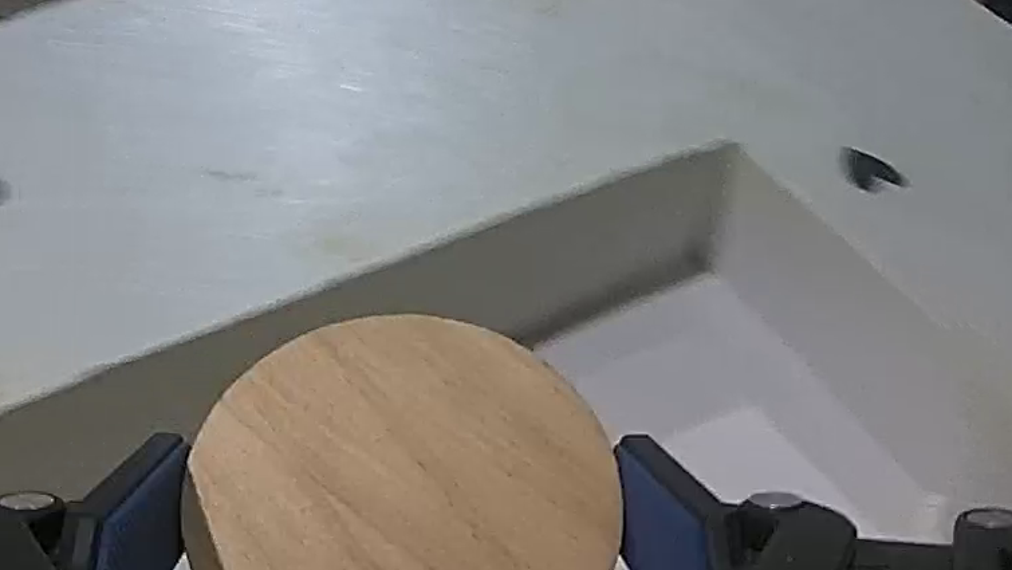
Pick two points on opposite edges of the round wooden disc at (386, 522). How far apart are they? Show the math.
Actual size ≈ 5.7 cm
Edge pixels: (182, 522), (621, 522)
Size in the image = 621 - 182 = 439 px
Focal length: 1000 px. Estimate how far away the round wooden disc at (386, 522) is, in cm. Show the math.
Distance = focal length · actual size / size in the image = 1000 · 5.7 / 439 = 13.0 cm
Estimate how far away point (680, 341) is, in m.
0.302
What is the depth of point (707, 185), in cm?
30.4
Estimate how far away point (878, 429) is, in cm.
27.2
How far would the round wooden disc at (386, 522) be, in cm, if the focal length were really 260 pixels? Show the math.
Distance = focal length · actual size / size in the image = 260 · 5.7 / 439 = 3.4 cm
